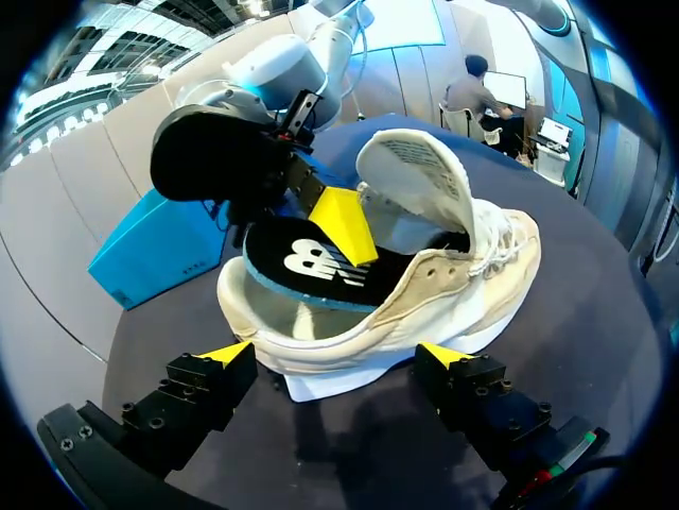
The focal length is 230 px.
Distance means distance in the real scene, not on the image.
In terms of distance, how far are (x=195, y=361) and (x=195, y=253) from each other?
30.0 cm

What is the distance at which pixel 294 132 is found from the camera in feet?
0.42

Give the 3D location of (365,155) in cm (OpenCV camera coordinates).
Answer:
(1.5, -5.6, 11.0)

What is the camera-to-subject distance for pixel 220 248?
1.172 feet

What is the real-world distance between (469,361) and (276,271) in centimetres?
8.7

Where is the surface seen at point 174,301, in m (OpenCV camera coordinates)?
(-0.276, 0.069, 0.303)

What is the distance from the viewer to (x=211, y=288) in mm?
299

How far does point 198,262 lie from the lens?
1.046 ft

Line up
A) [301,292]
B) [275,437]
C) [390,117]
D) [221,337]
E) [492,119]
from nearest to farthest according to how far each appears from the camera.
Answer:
1. [301,292]
2. [275,437]
3. [221,337]
4. [390,117]
5. [492,119]

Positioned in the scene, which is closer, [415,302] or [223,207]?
[415,302]

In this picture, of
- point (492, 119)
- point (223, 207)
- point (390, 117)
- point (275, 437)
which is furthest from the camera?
point (492, 119)

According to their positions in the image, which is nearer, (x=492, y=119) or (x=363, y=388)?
(x=363, y=388)

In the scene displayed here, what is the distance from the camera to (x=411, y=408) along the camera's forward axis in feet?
0.46

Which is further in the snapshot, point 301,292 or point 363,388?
point 363,388

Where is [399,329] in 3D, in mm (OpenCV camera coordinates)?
(32, 36, 109)

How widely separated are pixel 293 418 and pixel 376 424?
0.229 ft

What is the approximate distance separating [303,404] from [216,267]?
0.27m

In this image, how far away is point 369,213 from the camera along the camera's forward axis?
0.499ft

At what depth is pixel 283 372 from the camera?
5.04 inches

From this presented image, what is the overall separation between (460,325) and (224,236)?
0.41 m

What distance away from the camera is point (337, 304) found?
0.323 ft

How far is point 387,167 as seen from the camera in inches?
4.47

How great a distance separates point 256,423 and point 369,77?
2287 millimetres
